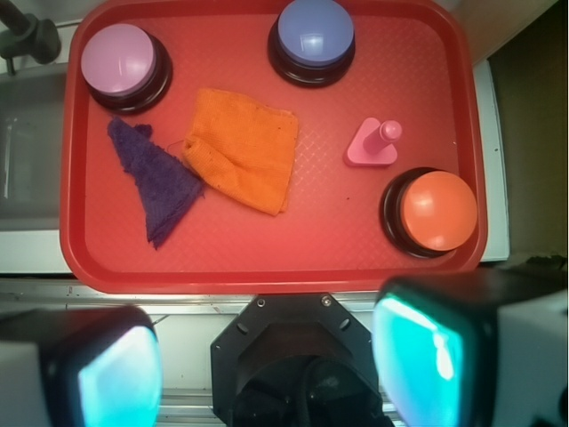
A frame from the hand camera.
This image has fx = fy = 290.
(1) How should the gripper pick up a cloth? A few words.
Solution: Pinch a raised fold gently
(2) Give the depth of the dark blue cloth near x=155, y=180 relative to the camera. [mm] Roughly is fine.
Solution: 281
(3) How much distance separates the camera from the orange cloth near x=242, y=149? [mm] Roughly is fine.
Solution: 272
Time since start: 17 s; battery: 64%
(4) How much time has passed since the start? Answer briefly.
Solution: 17 s
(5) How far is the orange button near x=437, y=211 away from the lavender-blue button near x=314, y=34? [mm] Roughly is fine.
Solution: 195
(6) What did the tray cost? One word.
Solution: Unknown
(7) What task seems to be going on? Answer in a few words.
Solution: Handling items on a tray
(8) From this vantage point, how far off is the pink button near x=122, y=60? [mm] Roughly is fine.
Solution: 261
